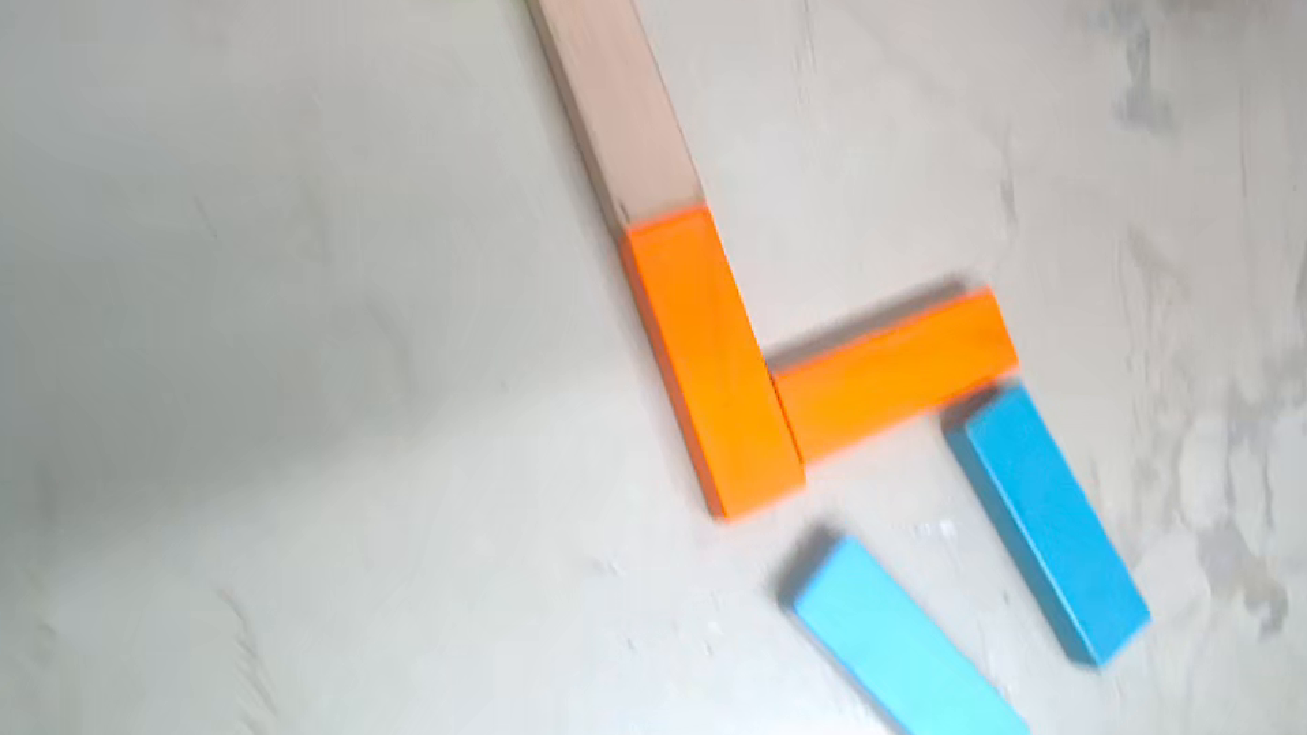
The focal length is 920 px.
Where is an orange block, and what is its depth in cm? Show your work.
Position in the image: (678, 261)
Edge pixels: (663, 217), (761, 505)
Size in pixels = √((761 - 663)² + (505 - 217)²) = 304 px
Physical size ≈ 8.8 cm
Depth = focal length × physical size / size in pixels = 920 × 8.8 / 304 = 26.6 cm
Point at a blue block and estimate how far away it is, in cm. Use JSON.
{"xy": [850, 602], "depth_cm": 28.5}
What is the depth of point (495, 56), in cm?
28.7
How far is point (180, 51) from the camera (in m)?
0.257
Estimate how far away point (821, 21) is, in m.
0.331
